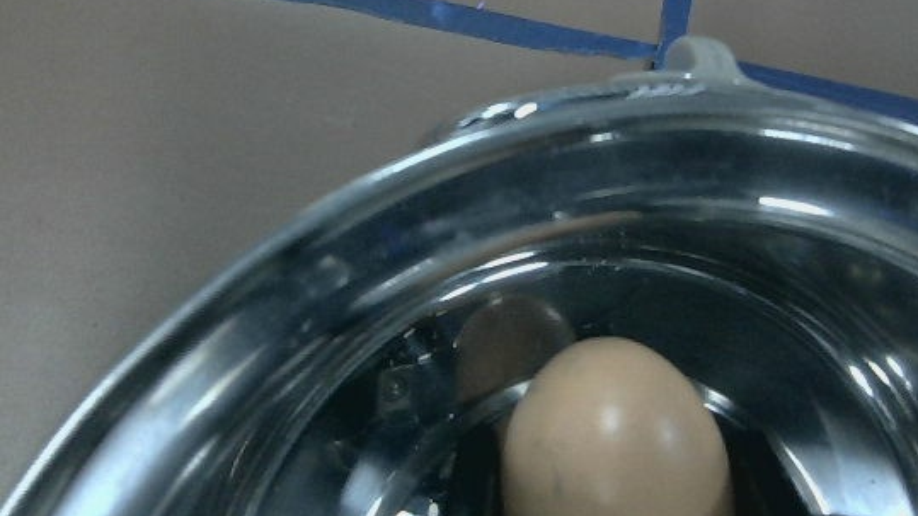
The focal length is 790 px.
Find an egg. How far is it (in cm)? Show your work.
Pixel: (615, 481)
Endpoints: (503, 470), (728, 470)
Apparent span = 728 − 503 = 225 px
Physical span ≈ 3.9 cm
Depth = focal length × physical span / apparent span = 790 × 3.9 / 225 = 13.7 cm
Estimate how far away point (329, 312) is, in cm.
12.5
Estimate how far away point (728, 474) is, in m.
0.14
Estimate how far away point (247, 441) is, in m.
0.14
